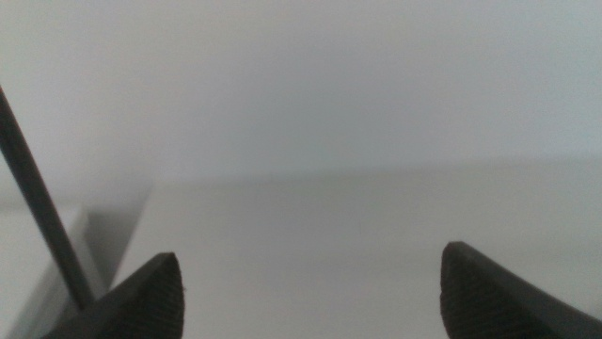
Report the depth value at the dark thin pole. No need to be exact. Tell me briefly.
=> Estimated at 34 centimetres.
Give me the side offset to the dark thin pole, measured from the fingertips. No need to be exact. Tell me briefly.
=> 23 centimetres left, more or less.
